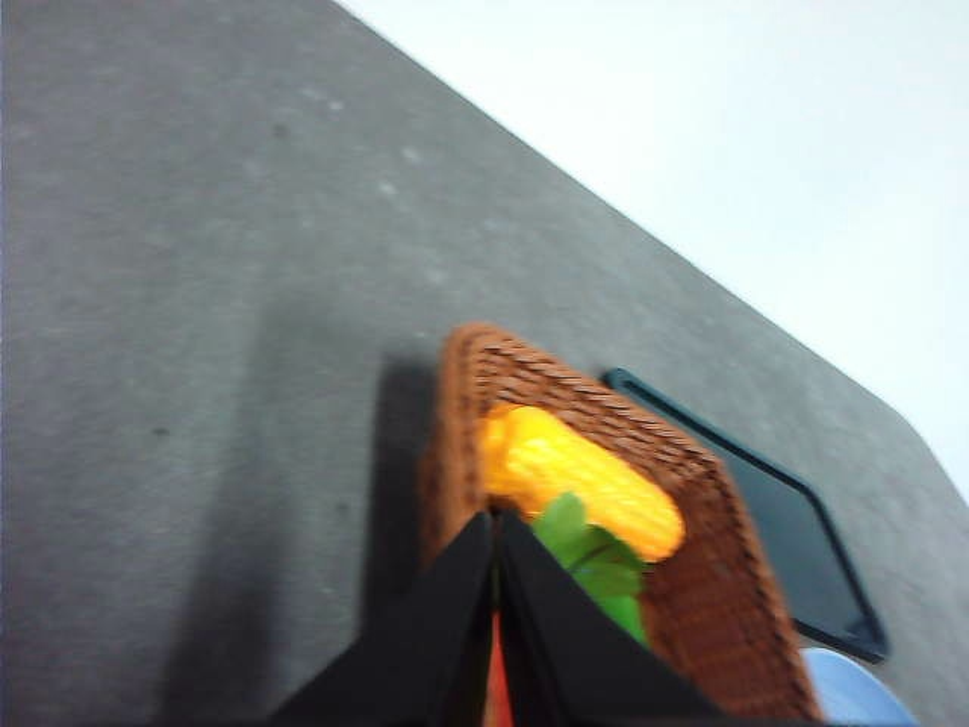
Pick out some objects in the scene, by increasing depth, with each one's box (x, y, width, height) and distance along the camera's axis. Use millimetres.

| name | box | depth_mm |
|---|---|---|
| green leafy toy vegetable | [531, 492, 117, 153] | 255 |
| yellow toy corn | [480, 404, 204, 158] | 289 |
| brown woven basket | [419, 324, 402, 395] | 340 |
| light blue plate | [801, 648, 117, 79] | 429 |
| dark green tray | [603, 368, 287, 294] | 517 |

